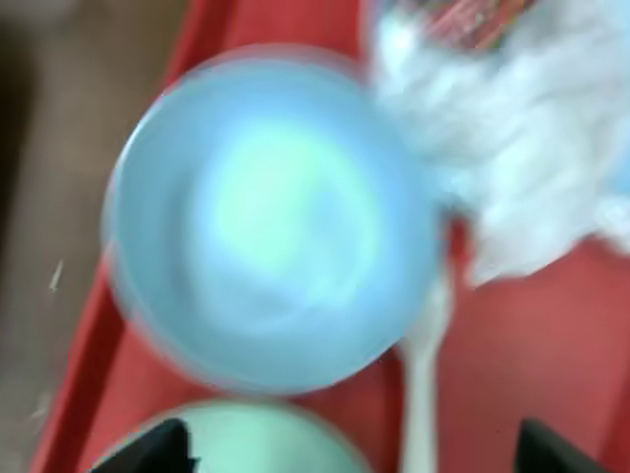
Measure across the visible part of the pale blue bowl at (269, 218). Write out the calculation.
Physical size ≈ 12.5 cm
Edge pixels: (166, 93), (361, 368)
Size in the image = √((361 - 166)² + (368 - 93)²) = 337 px
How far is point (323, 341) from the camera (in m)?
0.22
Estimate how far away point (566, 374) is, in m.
0.28
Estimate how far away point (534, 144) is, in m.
0.21
